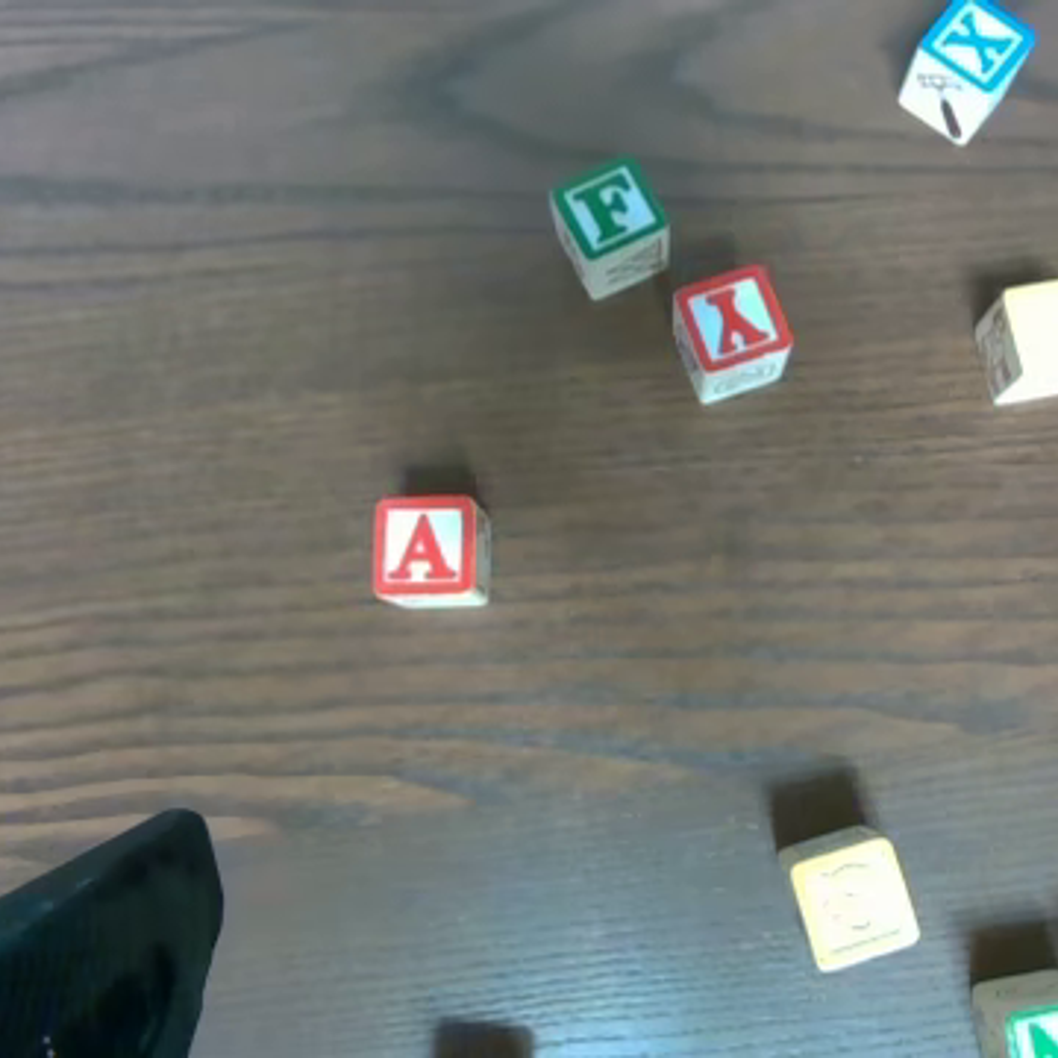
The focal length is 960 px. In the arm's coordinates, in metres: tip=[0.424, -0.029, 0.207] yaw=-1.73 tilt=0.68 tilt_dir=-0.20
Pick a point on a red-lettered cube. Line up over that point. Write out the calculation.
Red-lettered cube: pixel (433, 548)
Spot straight below the gripper: (646, 784)
Gap right in the picture ~ -0.065 m
Gap up in the picture ~ 0.071 m
Picture right, in the arm's axes = (cos(yaw), sin(yaw)) = (cos(-1.73), sin(-1.73)) = (-0.159, -0.987)
Picture up, in the arm's axes = (-sin(yaw), cos(yaw)) = (0.987, -0.159)
Move = gap right * picture right + gap up * picture up = -0.065 * (-0.159, -0.987) + 0.071 * (0.987, -0.159) = (0.080, 0.053) m
New position = tip + move = (0.424, -0.029) + (0.080, 0.053) = (0.504, 0.024) m
Length of the move = sqrt(0.080**2 + 0.053**2) = 0.096 m
Lined up already (within 0.02 m)? 0.096 >= 0.02, so no
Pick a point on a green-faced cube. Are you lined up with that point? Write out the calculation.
Green-faced cube: pixel (609, 216)
Spot straight below the gripper: (646, 784)
Gap right in the picture ~ -0.014 m
Gap up in the picture ~ 0.179 m
Picture right, in the arm's axes = (cos(yaw), sin(yaw)) = (cos(-1.73), sin(-1.73)) = (-0.159, -0.987)
Picture up, in the arm's axes = (-sin(yaw), cos(yaw)) = (0.987, -0.159)
Move = gap right * picture right + gap up * picture up = -0.014 * (-0.159, -0.987) + 0.179 * (0.987, -0.159) = (0.179, -0.015) m
New position = tip + move = (0.424, -0.029) + (0.179, -0.015) = (0.603, -0.044) m
Length of the move = sqrt(0.179**2 + (-0.015)**2) = 0.180 m
Lined up (within 0.02 m)? 0.180 >= 0.02, so no
